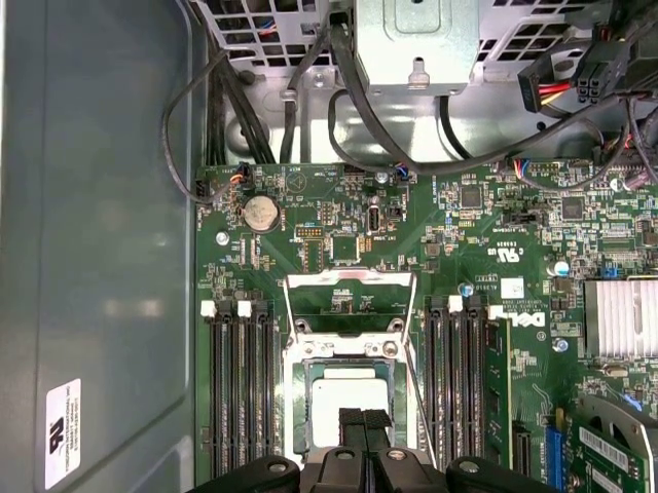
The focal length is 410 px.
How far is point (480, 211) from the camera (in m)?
0.237
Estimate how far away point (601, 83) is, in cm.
15.0
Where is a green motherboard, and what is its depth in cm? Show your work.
Position in the image: (501, 256)
Edges: (197, 325), (596, 328)
Size in pixels = sqrt((596 - 197)^2 + (328 - 325)^2) = 399 px
Actual size: about 22.7 cm
Distance = focal length * actual size / size in pixels = 410 * 22.7 / 399 = 23.3 cm
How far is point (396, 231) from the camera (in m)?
0.238
